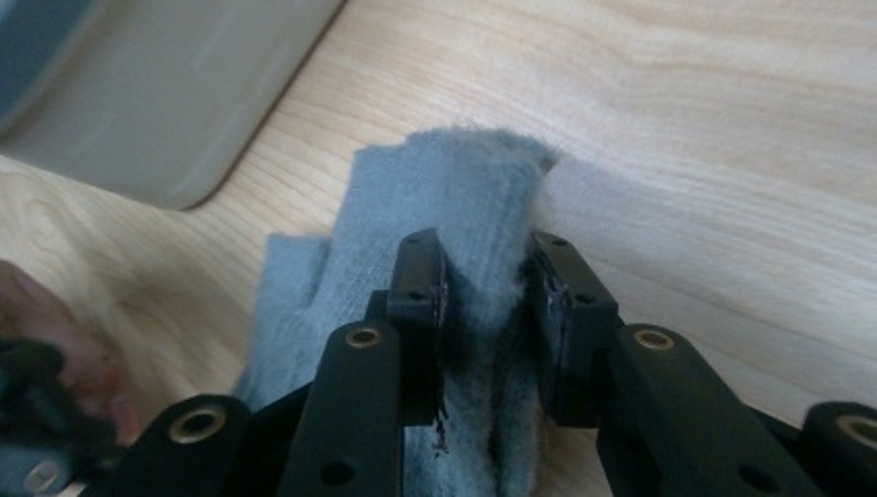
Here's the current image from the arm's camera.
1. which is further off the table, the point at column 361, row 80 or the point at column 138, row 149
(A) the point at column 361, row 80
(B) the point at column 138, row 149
B
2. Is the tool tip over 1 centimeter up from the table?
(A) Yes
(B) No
A
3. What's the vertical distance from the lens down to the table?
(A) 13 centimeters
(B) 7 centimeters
A
